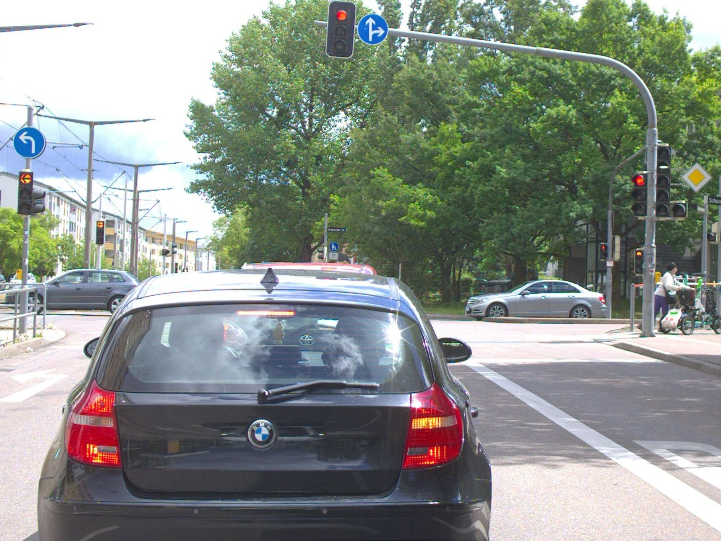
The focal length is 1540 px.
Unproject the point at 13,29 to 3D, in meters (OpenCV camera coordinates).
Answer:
(-11.88, -8.20, 52.79)

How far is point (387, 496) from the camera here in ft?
17.5

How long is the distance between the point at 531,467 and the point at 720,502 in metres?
1.83

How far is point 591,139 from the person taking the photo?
62097mm

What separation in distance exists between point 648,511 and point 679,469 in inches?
75.0

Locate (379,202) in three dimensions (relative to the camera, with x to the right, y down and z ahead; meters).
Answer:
(0.83, -2.99, 68.48)

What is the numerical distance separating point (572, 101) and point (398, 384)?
56.2 m

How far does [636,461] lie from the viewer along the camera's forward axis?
1170cm

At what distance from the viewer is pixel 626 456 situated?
12019 mm

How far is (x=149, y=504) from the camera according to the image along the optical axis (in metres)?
5.45

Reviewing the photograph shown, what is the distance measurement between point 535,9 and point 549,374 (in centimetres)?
5071

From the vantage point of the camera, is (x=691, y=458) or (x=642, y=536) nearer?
(x=642, y=536)

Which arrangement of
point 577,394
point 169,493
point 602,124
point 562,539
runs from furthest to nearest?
point 602,124 > point 577,394 > point 562,539 > point 169,493

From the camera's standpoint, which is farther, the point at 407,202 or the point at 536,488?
the point at 407,202

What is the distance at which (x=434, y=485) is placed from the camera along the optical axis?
212 inches

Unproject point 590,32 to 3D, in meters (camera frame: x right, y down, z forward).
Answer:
(8.73, -8.96, 58.46)

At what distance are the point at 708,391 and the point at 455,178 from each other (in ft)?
159

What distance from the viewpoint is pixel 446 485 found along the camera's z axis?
536 centimetres

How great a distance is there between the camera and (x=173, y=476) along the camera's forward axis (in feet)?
17.2

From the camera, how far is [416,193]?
64.7m

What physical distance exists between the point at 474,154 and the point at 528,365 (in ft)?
143

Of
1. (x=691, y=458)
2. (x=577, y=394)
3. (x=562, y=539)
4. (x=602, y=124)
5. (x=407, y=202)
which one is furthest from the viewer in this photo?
(x=407, y=202)

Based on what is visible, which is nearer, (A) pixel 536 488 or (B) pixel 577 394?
(A) pixel 536 488
